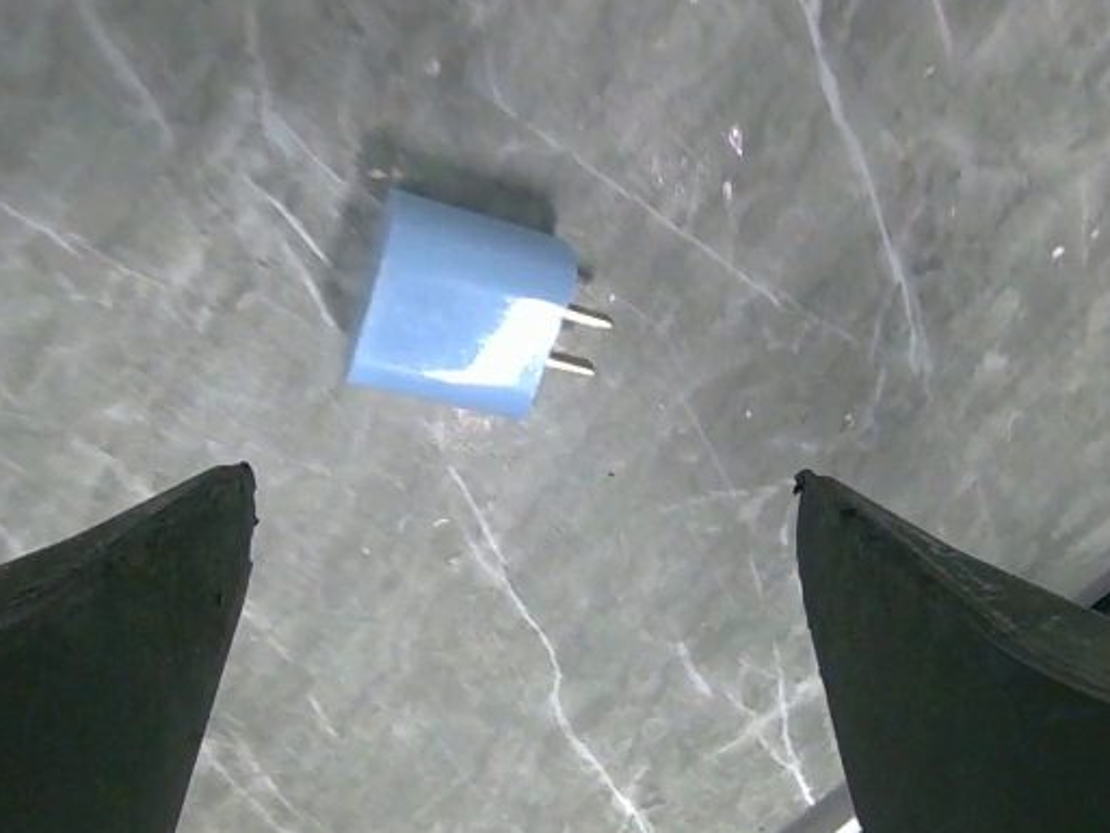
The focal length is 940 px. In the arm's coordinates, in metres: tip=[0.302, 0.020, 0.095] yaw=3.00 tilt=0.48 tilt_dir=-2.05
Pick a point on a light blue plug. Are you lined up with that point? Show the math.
Light blue plug: at (470, 295)
Where the gripper would land: (487, 340)
Offset right in the image: about -0.003 m
Offset up in the image: about 0.011 m
Image right, in the arm's axes = (cos(yaw), sin(yaw)) = (cos(3.00), sin(3.00)) = (-0.990, 0.141)
Image up, in the arm's axes = (-sin(yaw), cos(yaw)) = (-0.141, -0.990)
Move = offset right * image right + offset up * image up = -0.003 * (-0.990, 0.141) + 0.011 * (-0.141, -0.990) = (0.001, -0.011) m
Goal = tip + move = (0.302, 0.020) + (0.001, -0.011) = (0.303, 0.009) m
Distance to move = sqrt(0.001^2 + (-0.011)^2) = 0.011 m
Lined up (within 0.02 m)? 0.011 < 0.02, so yes
